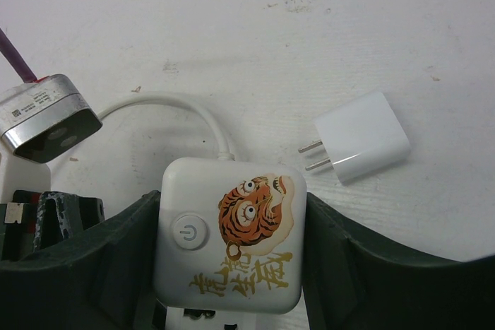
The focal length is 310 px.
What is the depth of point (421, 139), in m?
0.18
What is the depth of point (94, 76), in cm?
31.6
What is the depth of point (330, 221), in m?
0.10
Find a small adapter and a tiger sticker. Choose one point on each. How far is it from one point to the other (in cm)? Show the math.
Small adapter: pixel (366, 143), depth ≈ 17.0 cm
Tiger sticker: pixel (255, 205), depth ≈ 11.0 cm
Gap across the image ≈ 7.0 cm
Depth gap = 17.0 − 11.0 = 6.0 cm
Distance = √(gap across the image² + depth gap²) = √(7.0² + 6.0²) = 9.2 cm
